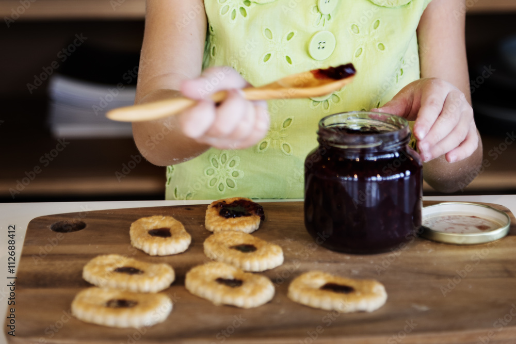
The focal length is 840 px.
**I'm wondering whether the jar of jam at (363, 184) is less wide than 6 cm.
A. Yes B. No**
B

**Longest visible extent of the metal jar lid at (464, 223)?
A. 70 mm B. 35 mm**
A

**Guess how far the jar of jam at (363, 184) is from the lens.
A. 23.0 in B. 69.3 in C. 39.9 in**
A

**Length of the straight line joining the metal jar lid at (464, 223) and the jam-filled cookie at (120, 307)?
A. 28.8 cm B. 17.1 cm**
A

